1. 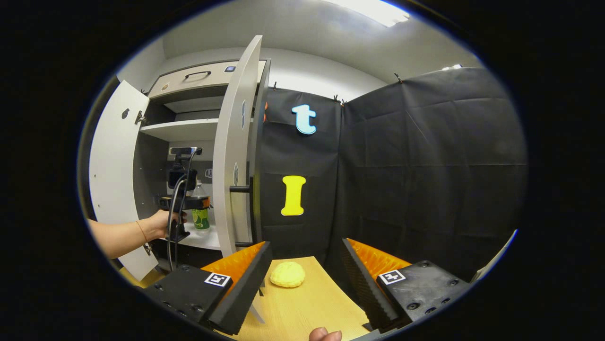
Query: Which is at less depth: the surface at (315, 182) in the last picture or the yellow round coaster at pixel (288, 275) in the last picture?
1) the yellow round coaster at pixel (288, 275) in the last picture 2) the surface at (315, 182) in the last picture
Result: 1
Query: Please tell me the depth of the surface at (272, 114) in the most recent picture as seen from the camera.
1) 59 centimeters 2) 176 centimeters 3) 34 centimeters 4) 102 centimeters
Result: 4
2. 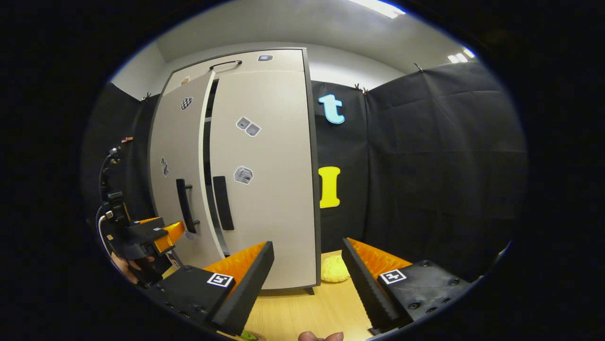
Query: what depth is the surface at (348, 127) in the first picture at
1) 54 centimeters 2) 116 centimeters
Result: 2
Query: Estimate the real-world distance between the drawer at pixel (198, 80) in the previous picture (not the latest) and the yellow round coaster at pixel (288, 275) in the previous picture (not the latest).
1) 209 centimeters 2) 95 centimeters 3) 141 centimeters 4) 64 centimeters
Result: 2
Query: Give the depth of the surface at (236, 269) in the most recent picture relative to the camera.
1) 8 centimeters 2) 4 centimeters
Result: 1
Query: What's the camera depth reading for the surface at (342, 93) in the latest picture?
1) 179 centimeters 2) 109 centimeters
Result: 2
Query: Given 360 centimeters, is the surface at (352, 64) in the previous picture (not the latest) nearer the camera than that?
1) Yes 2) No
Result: 1
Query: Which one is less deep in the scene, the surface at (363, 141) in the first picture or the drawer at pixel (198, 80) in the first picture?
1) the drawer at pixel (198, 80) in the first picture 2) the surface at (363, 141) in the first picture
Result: 1
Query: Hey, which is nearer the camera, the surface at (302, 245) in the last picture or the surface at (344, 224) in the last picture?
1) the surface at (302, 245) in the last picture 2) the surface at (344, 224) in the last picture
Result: 1
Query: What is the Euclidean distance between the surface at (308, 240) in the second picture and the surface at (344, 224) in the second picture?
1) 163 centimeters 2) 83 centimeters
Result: 2
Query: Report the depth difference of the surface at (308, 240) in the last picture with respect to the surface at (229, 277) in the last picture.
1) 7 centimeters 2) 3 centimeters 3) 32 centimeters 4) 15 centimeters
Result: 3
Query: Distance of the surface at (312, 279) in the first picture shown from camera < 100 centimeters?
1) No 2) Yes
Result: 2
